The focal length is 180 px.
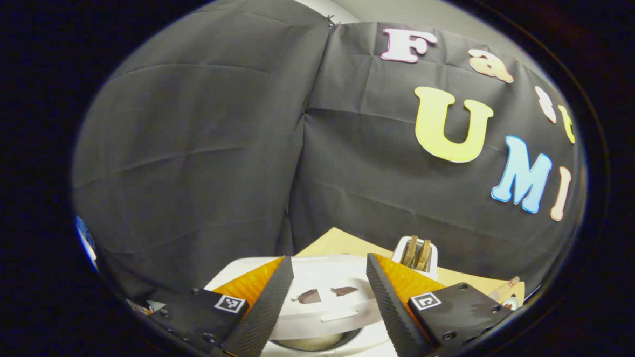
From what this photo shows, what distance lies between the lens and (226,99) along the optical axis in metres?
0.452

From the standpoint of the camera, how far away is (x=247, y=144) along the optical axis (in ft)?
1.836

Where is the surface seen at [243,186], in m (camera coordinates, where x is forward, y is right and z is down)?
(0.598, -0.276, 0.030)

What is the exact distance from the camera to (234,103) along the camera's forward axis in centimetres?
47.6

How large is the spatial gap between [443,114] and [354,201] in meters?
0.525

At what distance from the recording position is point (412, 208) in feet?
1.858

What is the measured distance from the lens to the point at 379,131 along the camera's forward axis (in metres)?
0.579

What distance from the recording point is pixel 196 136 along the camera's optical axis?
43.1cm

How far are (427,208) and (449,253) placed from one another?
274 millimetres

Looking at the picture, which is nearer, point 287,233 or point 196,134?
point 196,134

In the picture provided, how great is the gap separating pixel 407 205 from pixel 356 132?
0.373 m

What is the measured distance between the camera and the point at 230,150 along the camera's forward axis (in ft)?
1.728

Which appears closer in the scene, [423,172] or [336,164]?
[423,172]

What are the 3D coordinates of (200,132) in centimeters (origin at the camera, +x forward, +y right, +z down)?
(43.7, -37.1, -16.7)

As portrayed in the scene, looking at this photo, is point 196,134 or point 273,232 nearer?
point 196,134

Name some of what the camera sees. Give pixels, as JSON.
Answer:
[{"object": "cooker", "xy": [330, 354]}]

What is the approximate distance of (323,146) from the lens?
71.6 cm

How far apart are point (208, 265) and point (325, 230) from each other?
0.600 m
